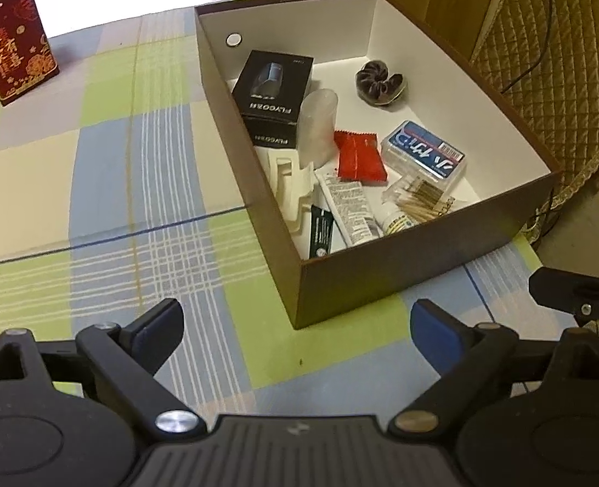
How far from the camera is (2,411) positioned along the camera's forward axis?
0.055 metres

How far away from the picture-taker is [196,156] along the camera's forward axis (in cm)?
43.2

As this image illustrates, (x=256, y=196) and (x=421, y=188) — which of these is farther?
(x=421, y=188)

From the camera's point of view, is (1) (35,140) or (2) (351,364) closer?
(2) (351,364)

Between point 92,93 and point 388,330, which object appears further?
point 92,93

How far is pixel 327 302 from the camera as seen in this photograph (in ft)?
0.994

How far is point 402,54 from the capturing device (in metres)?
0.464

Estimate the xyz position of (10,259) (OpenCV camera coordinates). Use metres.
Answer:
(-0.298, 0.024, 0.348)

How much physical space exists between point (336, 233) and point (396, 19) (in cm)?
28.7

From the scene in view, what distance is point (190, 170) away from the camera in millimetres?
422

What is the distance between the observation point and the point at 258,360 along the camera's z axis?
321mm

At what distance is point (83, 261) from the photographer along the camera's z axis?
0.357 metres

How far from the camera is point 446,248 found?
0.314m

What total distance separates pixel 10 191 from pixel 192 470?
1.559ft

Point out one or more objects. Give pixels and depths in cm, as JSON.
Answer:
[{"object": "blue-labelled case", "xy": [424, 154], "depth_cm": 40.8}, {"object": "black carton", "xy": [273, 96], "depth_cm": 42.0}, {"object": "dark scrunchie", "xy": [380, 80], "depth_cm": 48.4}, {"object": "brown cardboard box", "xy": [416, 266], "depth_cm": 31.8}, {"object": "red gift bag", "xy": [13, 41], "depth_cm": 39.8}, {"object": "white tube", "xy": [348, 206], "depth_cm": 38.6}]

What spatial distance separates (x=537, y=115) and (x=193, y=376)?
0.814 m

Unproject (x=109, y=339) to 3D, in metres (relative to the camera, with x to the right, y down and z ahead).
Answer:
(-0.045, 0.024, 0.089)

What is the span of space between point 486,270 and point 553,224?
0.649 m
